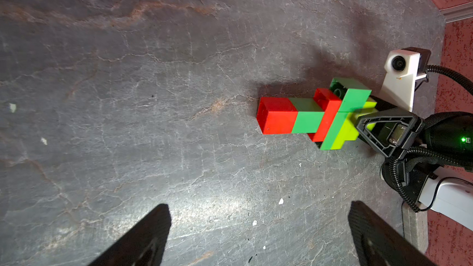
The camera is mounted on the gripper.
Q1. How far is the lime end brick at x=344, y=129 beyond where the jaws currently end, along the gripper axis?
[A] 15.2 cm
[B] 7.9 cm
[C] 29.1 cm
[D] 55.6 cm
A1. A

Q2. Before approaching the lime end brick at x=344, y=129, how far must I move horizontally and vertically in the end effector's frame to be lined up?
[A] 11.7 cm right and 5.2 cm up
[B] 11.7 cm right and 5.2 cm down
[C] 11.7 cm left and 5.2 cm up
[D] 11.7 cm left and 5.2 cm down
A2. B

